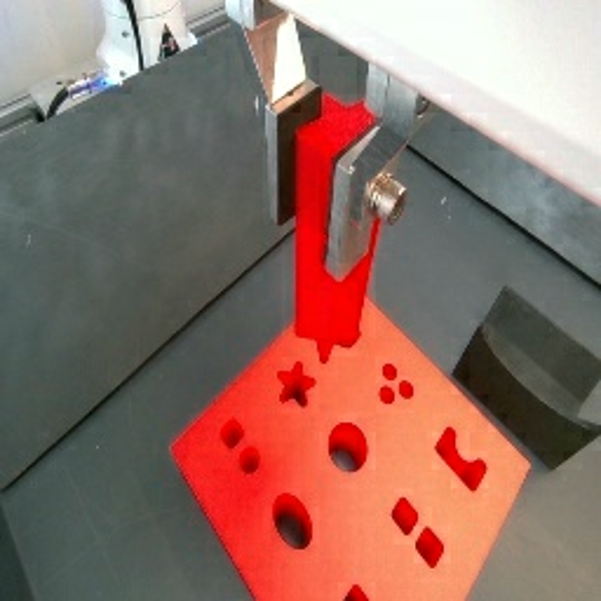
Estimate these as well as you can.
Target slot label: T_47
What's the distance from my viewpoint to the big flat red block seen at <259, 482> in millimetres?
313 millimetres
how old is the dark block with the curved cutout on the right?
I can't tell its age from a photo.
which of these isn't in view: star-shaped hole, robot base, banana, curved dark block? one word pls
Banana
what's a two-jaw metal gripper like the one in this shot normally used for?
It's used to grasp and hold parts so a robot can move or place them.
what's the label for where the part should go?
The part should go to T_47.
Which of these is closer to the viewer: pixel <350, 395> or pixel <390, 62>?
pixel <390, 62>
